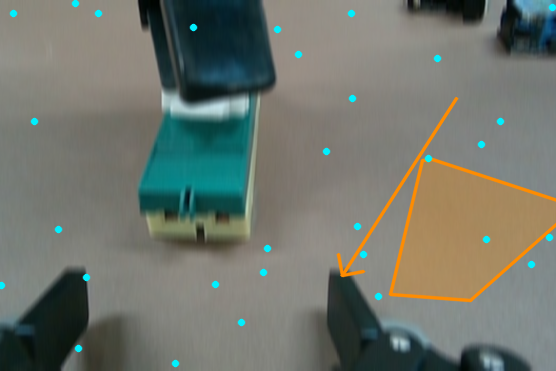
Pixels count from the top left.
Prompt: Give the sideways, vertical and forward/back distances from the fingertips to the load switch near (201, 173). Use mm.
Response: You'd move 3 mm to the left, 48 mm up and 9 mm forward.

